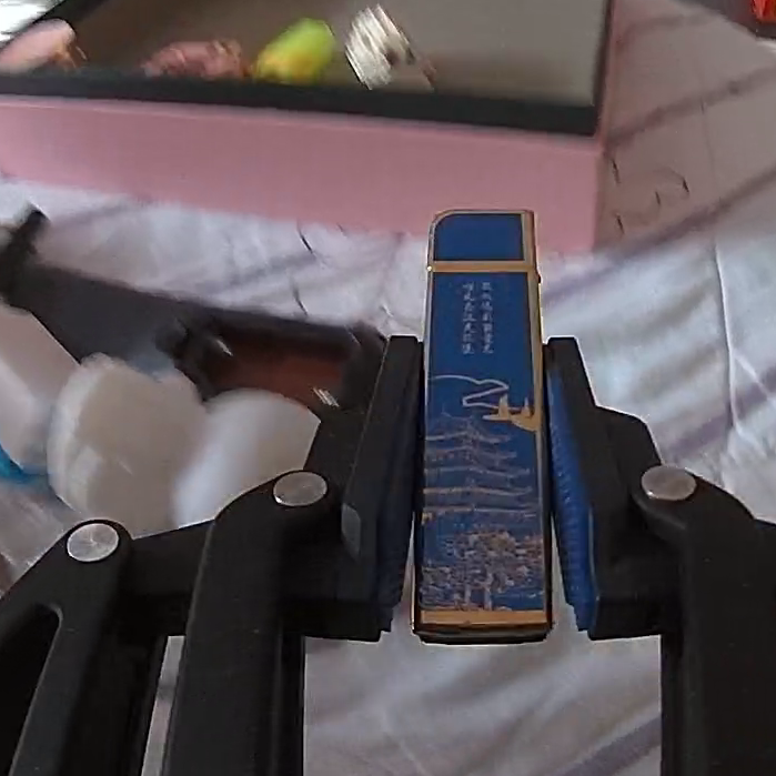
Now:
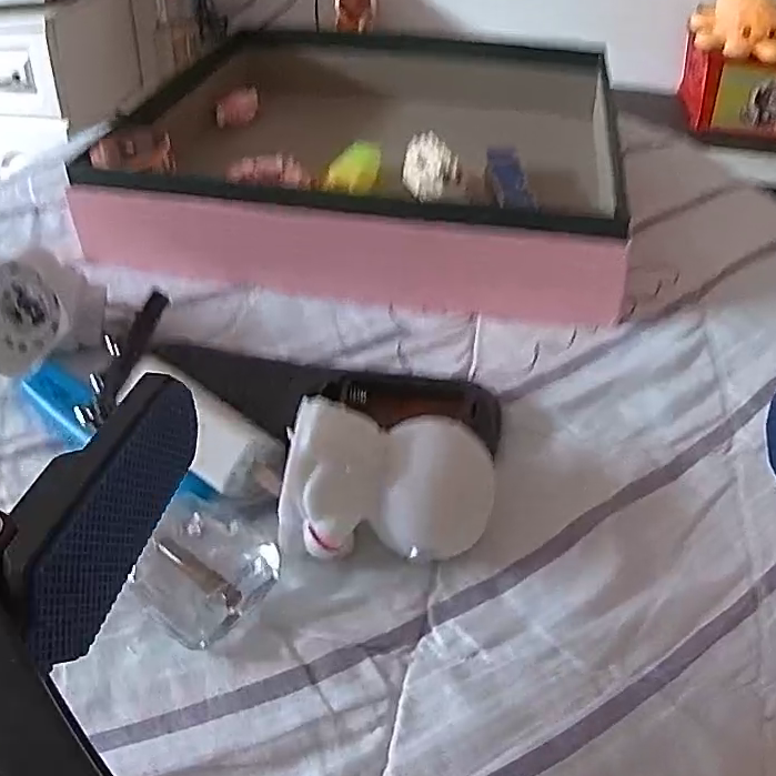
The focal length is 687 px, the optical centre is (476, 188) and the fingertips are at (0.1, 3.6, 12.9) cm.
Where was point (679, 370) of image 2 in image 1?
[665, 327]
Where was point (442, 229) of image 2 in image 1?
[372, 125]
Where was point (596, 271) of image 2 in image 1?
[559, 178]
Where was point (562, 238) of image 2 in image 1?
[516, 135]
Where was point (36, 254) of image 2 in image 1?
out of view
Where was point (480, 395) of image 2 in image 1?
[362, 353]
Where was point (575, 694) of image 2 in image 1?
out of view
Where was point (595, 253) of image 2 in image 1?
[557, 155]
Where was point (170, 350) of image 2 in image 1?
[35, 281]
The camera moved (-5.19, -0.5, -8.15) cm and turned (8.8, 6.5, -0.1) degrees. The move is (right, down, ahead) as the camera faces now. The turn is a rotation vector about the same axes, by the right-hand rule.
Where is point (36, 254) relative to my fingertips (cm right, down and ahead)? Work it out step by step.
In image 1: out of view, so can't triangulate
Depth ≈ 25.0 cm
Right of the camera ≈ -18.9 cm
Down from the camera ≈ 2.8 cm
Offset = (right, down, depth) - fingertips = (-18.9, 2.8, 25.0) - (0.1, 3.6, 12.9) = (-19.0, -0.8, 12.1) cm
Between the fingers? no
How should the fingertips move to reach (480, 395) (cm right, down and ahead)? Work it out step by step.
In image 1: (362, 353)
Lens distortion: small
Without the rotation = (362, 353) rotated by (-8.8, -6.5, 0.1) degrees = (271, 476)
Disparity in x = 271 - 480 = -209 px
Pixels from centre = 271 - 476 = -205 px
Depth = (focal length × move right - pixels from centre × move ahead) / disparity = (687 × (-5.19) - (-205) × (-8.15)) / (-209) = (-3565.53 - 1670.75) / (-209) = -5236.28 / (-209) = 25.1 cm
Right of the camera ≈ 0.2 cm
Down from the camera ≈ 7.8 cm
Offset = (right, down, depth) - fingertips = (0.2, 7.8, 25.1) - (0.1, 3.6, 12.9) = (0.1, 4.2, 12.2) cm
Between the fingers? no
